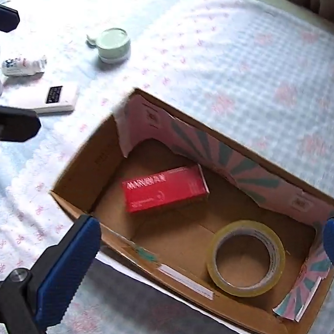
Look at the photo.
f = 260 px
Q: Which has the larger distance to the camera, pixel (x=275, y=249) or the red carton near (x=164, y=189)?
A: the red carton near (x=164, y=189)
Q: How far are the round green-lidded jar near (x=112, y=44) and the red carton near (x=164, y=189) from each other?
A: 301 mm
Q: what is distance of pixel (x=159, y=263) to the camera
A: 283 mm
